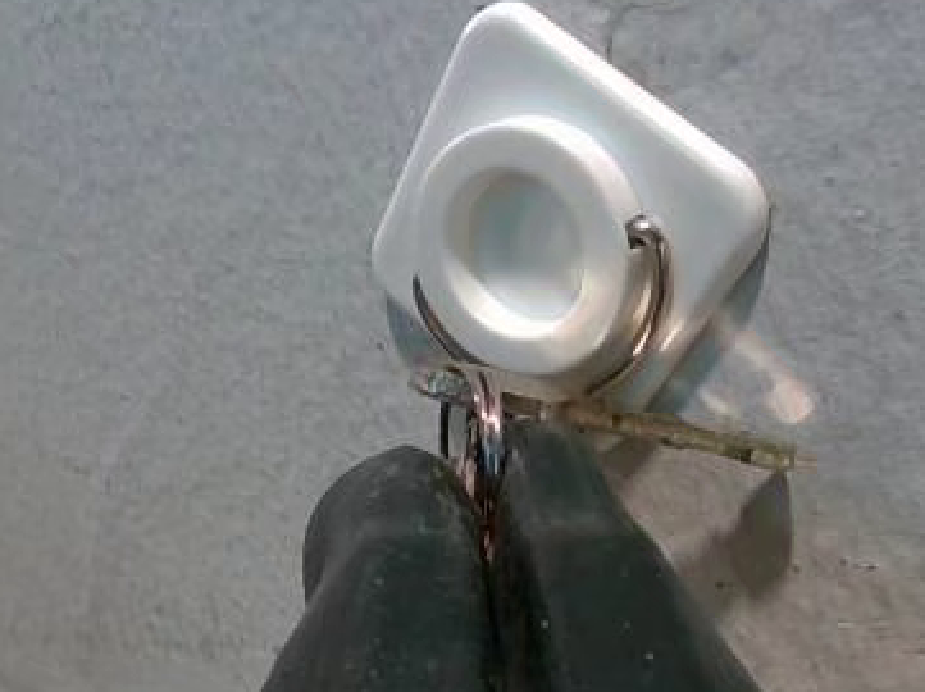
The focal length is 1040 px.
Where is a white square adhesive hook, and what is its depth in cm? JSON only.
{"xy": [567, 234], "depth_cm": 11.9}
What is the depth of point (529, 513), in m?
0.089
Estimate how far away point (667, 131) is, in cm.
10.9
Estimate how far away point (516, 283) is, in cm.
12.6
